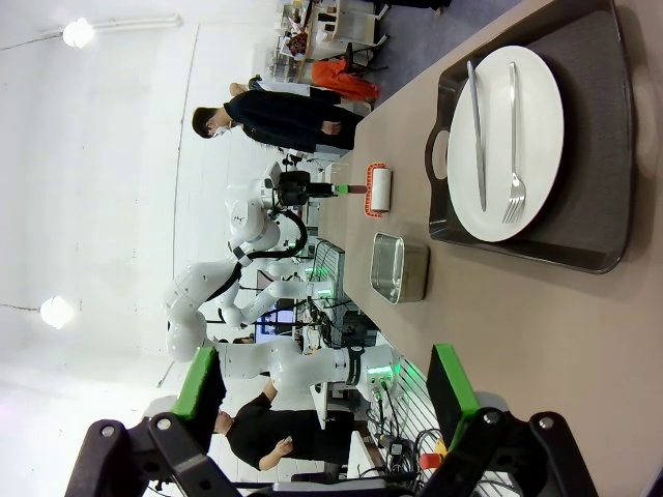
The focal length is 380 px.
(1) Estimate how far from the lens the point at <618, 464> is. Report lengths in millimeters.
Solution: 230 millimeters
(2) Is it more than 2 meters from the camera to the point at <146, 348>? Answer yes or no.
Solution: yes
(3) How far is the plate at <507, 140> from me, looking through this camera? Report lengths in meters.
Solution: 0.433 meters
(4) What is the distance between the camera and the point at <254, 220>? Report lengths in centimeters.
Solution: 97.2 centimeters
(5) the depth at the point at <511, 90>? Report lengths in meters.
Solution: 0.414 meters
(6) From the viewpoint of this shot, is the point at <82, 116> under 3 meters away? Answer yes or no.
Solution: no
